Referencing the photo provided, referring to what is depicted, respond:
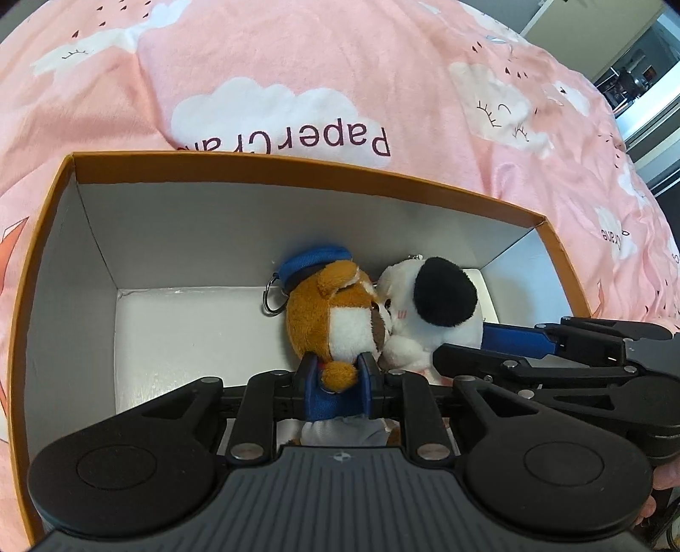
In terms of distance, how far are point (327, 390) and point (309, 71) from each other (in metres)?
0.226

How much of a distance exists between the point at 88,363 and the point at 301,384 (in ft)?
0.351

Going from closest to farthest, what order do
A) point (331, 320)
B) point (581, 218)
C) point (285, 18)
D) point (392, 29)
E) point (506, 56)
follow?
point (331, 320) < point (285, 18) < point (392, 29) < point (581, 218) < point (506, 56)

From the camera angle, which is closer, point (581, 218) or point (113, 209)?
point (113, 209)

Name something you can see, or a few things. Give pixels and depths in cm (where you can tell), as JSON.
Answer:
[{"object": "white plush", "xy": [429, 306], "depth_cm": 15.5}, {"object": "brown-and-white plush", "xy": [336, 310], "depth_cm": 15.5}, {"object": "pink cloud-print blanket", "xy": [340, 64], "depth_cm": 21.2}, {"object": "metal keyring", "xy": [272, 297]}]

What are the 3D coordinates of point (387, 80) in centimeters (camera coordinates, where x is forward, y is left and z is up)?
(22.6, -4.0, 17.2)

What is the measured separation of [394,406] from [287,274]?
0.098m

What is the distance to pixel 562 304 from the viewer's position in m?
0.193

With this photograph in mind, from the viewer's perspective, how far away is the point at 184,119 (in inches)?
7.65

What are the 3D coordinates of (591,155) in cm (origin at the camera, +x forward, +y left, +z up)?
(46.4, -52.4, 27.0)

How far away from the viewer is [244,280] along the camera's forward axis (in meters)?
0.190

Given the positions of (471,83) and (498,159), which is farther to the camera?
(471,83)

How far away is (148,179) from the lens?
10.4cm

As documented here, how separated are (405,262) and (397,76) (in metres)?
0.173

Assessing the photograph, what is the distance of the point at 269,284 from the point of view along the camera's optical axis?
19.9 cm

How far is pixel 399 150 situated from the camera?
22.9 cm

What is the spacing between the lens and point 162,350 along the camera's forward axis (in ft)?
0.537

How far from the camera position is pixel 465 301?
153mm
